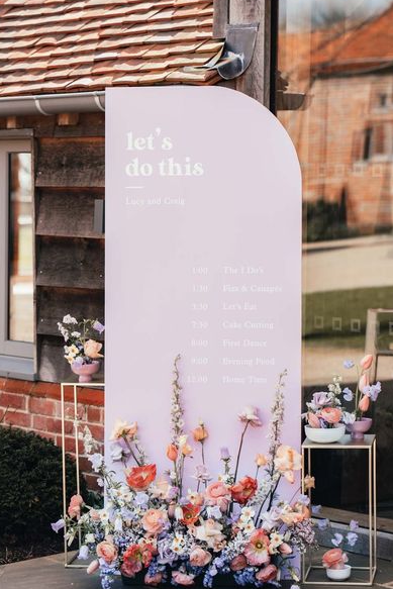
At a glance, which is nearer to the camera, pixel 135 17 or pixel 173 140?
pixel 173 140

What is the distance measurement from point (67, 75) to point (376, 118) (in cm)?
176

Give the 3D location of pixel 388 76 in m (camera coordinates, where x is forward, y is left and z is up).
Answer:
(6.85, -1.02, 1.15)

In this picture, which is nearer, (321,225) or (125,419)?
(125,419)

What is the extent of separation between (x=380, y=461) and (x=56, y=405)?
1968 mm

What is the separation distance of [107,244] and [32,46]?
2.27 meters

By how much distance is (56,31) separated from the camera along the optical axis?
770cm

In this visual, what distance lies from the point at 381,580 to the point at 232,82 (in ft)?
8.58

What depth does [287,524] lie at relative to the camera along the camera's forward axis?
5670 millimetres

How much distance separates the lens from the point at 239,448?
19.1 ft

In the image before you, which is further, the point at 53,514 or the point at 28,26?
the point at 28,26

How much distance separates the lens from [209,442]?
5.85 meters

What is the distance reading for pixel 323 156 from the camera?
7005 millimetres

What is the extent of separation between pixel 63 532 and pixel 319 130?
2.54 m

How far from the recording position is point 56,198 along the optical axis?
7.62 meters

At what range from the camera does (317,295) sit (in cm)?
712

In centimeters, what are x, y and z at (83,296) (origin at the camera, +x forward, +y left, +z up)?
(751, 66, -1)

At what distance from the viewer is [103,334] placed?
730 cm

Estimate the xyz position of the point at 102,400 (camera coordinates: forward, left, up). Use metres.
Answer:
(7.27, 0.53, -0.60)

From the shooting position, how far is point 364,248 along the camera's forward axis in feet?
23.1

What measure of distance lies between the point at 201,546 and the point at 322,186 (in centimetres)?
227
